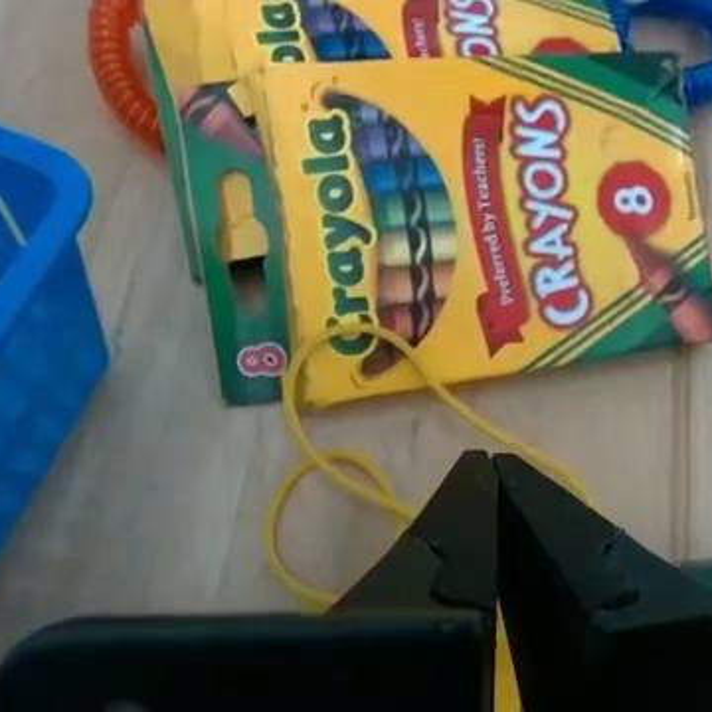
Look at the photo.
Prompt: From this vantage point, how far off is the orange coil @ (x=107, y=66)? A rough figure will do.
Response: 15 centimeters

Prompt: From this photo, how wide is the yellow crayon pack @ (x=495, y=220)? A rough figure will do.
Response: 9 centimeters

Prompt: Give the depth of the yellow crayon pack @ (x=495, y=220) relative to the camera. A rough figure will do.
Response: 14 centimeters

